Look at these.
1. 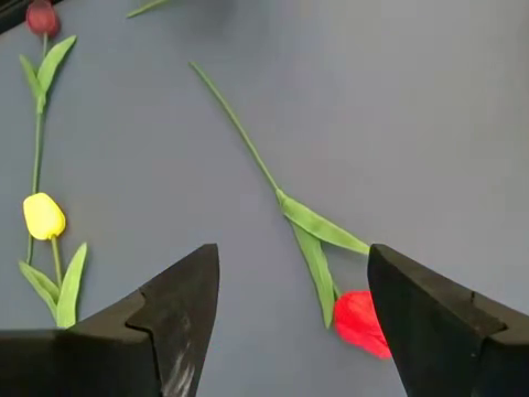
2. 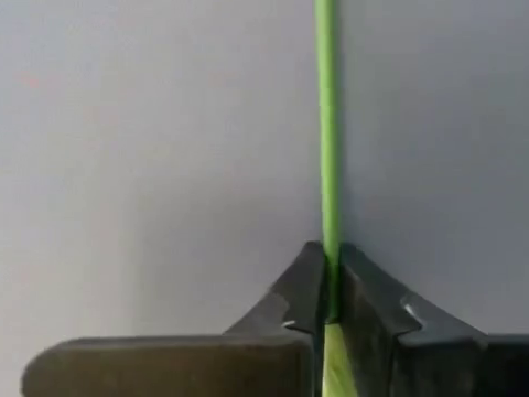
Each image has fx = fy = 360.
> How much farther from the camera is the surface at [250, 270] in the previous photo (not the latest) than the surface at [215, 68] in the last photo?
7.7 in
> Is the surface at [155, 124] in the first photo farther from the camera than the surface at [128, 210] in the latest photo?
yep
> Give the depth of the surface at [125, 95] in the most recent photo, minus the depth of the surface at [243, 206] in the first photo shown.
-8.3 in
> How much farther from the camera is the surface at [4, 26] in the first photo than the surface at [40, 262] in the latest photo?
15.2 in
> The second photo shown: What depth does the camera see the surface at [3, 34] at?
4.2 in
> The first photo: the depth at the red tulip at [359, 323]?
9.1 in
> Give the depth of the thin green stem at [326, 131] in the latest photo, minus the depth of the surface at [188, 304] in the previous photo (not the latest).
0.8 in
